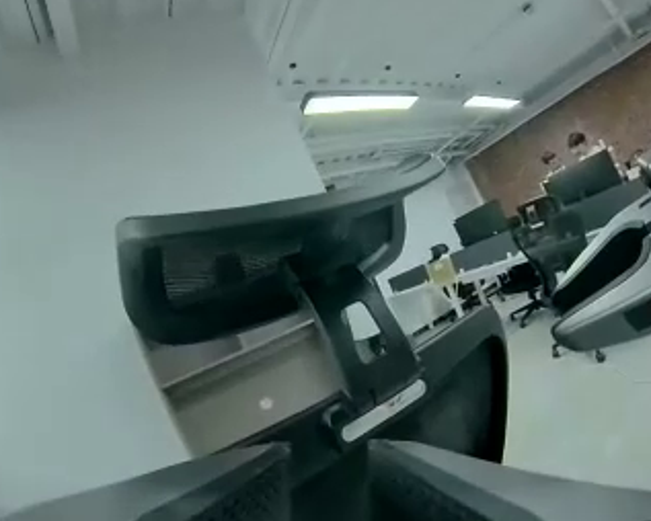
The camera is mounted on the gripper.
* **the chair @ column 257, row 267 camera range:** 0.25 meters
* **distance camera to the point at column 226, row 181:** 1.25 meters
* **3D distance between the point at column 226, row 181 and the chair @ column 257, row 267:** 1.11 meters
* **sensor-to-point at column 185, row 48 distance:** 1.38 meters
* **the point at column 331, row 259 camera range:** 0.26 meters
